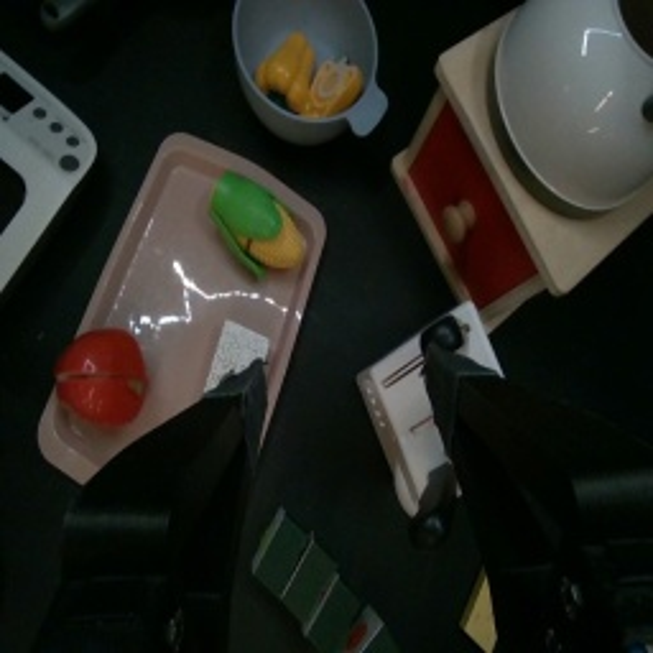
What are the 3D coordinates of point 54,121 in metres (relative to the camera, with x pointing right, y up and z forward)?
(-0.213, 0.121, 0.311)

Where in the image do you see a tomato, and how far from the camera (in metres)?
(103, 371), 0.271 metres

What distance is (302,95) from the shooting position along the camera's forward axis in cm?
35.8

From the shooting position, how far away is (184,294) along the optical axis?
1.099 ft

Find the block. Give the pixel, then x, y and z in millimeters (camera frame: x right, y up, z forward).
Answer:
(238,353), at (-67, -15, 309)

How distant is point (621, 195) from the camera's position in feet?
0.858

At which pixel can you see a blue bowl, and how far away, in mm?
[312, 65], 372 mm

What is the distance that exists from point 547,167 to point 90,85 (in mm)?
382

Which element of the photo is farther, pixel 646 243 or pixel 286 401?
pixel 646 243

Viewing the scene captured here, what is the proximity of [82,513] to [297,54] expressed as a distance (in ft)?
1.179

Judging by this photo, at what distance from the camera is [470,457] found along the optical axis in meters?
0.119

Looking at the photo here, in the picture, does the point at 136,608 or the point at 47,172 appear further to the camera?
the point at 47,172

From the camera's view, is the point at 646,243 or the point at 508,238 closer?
the point at 508,238

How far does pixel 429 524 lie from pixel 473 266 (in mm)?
189

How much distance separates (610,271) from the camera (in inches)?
16.03

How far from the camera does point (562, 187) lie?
261 millimetres

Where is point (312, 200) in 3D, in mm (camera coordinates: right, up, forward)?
(-12, 88, 371)

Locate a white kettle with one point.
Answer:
[562, 128]

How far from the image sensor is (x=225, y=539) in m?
0.107

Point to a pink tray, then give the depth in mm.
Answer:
[159, 286], 333 mm

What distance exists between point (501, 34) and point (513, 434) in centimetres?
28.2

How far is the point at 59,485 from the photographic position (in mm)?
298
